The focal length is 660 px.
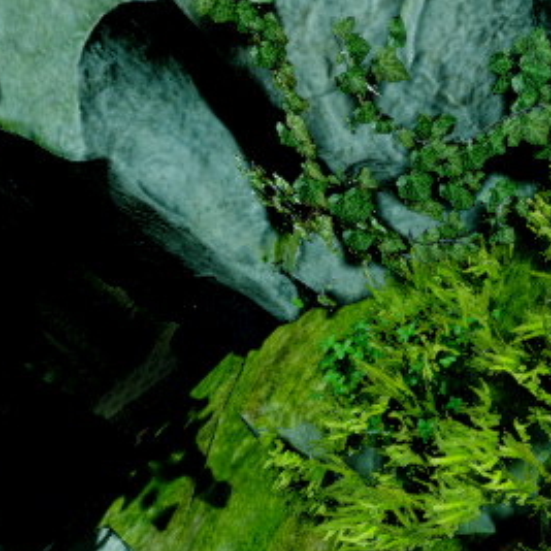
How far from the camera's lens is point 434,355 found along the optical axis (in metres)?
3.32

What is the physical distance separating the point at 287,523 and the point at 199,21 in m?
3.14

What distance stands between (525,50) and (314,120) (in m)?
1.08

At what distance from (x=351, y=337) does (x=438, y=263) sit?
675 millimetres

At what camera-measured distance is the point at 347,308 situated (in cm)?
457

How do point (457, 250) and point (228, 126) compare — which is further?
point (228, 126)

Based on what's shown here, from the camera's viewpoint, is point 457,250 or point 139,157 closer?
point 457,250

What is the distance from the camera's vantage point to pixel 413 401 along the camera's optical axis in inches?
134

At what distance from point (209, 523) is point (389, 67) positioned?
3.91 m

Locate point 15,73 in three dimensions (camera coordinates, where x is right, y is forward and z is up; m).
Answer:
(-1.69, 4.47, 1.27)

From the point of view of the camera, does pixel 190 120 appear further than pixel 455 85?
Yes

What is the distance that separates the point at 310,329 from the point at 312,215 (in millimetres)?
919

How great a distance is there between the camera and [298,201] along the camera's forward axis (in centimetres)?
430

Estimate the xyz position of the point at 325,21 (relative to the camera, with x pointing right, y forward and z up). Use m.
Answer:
(0.23, 3.34, 1.18)

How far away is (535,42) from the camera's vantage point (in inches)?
136

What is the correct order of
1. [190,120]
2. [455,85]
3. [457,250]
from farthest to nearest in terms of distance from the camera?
[190,120]
[457,250]
[455,85]

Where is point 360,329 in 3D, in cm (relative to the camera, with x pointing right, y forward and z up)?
(55, 427, -37)

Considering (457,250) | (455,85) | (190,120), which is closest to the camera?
(455,85)

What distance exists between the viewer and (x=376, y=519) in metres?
3.08

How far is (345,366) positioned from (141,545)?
12.7ft

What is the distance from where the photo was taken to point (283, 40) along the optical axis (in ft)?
11.2

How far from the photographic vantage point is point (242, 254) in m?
4.90

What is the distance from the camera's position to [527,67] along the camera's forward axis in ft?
11.4
